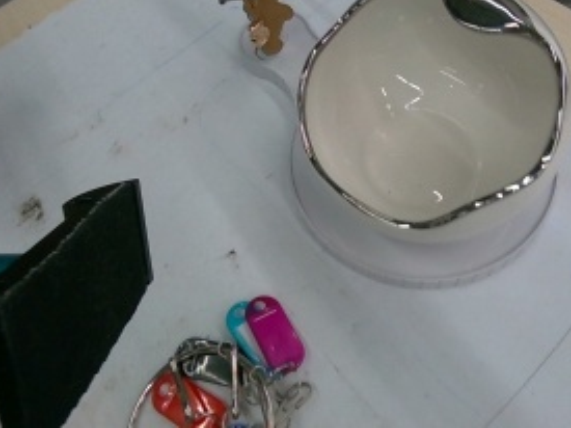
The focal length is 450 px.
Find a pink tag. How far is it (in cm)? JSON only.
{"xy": [281, 345], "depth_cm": 25.0}
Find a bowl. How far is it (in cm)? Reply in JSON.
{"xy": [434, 88], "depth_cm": 26.9}
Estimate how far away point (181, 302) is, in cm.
27.8
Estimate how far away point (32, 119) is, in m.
0.363
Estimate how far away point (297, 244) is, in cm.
28.5
